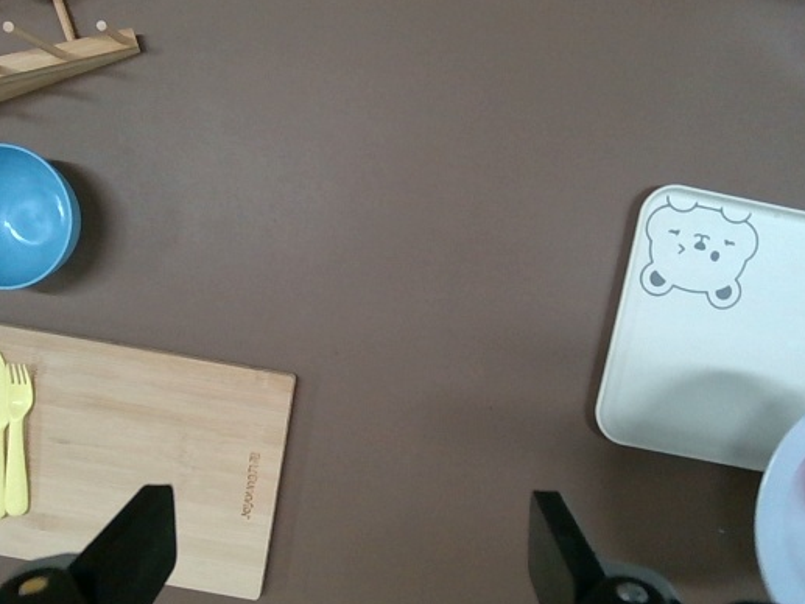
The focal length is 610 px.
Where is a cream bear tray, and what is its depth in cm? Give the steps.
Location: (751, 319)
Endpoints: (726, 463), (779, 207)
Span in the image = √((779 − 726)² + (463 − 207)²) = 261 px
Real span ≈ 26.6 cm
Distance = focal length × real span ÷ span in the image = 610 × 26.6 ÷ 261 = 62.2 cm
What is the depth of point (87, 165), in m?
0.606
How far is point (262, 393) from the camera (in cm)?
60.6
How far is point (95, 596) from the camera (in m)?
0.113
